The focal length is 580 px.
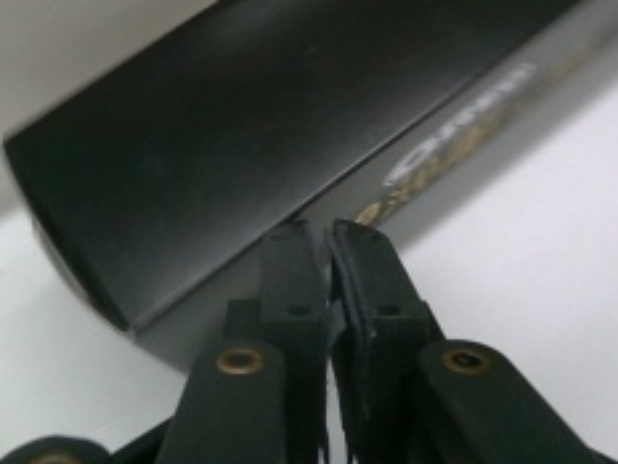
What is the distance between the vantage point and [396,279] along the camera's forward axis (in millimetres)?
83

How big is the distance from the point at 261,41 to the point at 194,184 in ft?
0.12

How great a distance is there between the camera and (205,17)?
0.401ft

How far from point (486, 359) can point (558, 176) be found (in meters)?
0.12

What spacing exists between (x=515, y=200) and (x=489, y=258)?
19 mm

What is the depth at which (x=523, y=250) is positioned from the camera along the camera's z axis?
6.38 inches

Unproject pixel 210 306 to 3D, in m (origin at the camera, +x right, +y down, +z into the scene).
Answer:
(-0.017, 0.013, 0.100)

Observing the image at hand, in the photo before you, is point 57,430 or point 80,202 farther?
point 57,430

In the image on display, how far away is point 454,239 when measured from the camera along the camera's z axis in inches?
6.39

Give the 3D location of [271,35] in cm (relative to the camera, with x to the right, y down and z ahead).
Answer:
(-0.8, -4.1, 12.2)

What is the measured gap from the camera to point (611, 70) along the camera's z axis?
0.594 feet

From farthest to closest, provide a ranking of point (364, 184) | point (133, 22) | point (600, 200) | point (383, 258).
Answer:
point (600, 200), point (133, 22), point (364, 184), point (383, 258)

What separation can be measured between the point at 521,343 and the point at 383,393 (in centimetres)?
9.0

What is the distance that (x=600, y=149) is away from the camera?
17.2 centimetres

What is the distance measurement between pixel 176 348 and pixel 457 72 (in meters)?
0.08

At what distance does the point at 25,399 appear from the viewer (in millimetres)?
145

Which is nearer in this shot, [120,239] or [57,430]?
[120,239]

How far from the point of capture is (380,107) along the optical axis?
0.12 metres

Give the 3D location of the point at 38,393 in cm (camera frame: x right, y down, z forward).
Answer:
(-7.1, 4.3, 14.6)

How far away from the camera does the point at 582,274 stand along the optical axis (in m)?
0.16

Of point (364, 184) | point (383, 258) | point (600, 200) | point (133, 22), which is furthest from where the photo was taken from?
point (600, 200)

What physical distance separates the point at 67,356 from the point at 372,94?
0.10 metres
